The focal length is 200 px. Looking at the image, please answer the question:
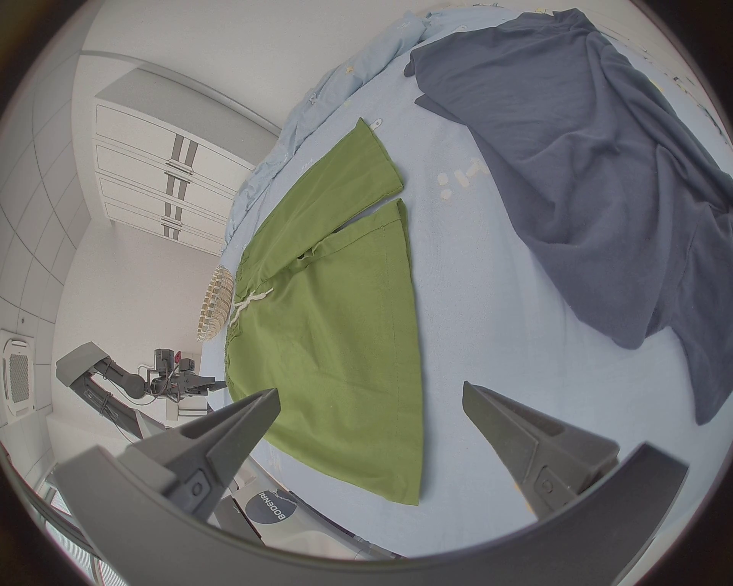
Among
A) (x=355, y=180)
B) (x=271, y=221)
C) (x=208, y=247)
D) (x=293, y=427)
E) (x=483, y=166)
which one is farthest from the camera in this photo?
(x=208, y=247)

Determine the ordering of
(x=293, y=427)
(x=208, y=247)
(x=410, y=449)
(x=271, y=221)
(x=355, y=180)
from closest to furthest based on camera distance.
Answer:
(x=410, y=449) → (x=293, y=427) → (x=355, y=180) → (x=271, y=221) → (x=208, y=247)

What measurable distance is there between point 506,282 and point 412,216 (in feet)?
0.348

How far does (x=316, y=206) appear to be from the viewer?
24.8 cm

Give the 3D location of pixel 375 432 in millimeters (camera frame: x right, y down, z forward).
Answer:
(8, 114, 141)

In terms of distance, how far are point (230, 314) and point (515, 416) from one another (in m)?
0.709

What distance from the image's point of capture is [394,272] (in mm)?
176

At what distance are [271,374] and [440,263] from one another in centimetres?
26.9

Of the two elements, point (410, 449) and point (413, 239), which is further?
point (413, 239)

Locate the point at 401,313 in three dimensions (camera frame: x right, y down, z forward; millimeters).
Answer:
(30, 17, 162)

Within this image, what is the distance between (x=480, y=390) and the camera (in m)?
0.075

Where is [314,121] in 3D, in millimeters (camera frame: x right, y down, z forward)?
(-169, -564, 511)

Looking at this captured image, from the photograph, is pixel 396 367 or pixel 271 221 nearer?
pixel 396 367

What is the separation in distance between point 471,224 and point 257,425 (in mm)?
185

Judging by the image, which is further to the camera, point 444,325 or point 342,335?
point 342,335

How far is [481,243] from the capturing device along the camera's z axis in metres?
0.133

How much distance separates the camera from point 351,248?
21.9 cm

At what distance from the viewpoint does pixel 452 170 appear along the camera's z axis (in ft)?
0.538

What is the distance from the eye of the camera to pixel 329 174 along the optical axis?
1.004 ft

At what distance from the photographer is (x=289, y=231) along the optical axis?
0.882 ft

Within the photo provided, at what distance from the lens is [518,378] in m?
0.097

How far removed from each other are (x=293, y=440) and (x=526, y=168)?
1.145 feet

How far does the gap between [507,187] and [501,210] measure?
1.9cm
